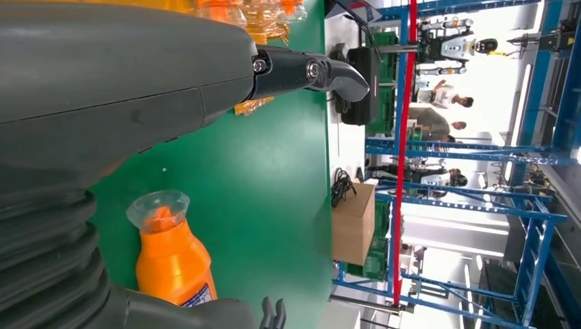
The point at x=163, y=284 lies at roughly 32.3 cm from the camera.
The point at x=157, y=153 lies at roughly 35.9 cm from the camera.
The vector from the point at x=157, y=153 to the point at x=163, y=284 has a length of 15.2 cm.
